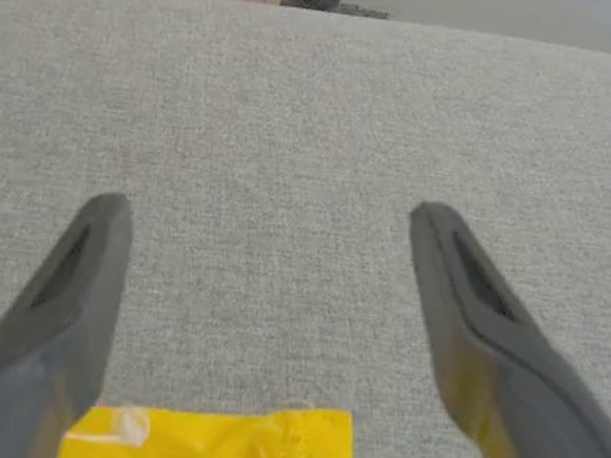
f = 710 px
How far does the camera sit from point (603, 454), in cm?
~6.9 cm.
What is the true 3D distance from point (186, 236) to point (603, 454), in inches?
~6.8 in.
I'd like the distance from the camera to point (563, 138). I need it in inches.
~12.2 in.
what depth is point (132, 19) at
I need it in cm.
~30.1 cm.
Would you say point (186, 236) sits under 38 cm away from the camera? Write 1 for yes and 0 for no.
1
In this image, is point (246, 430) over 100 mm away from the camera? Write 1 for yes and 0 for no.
1
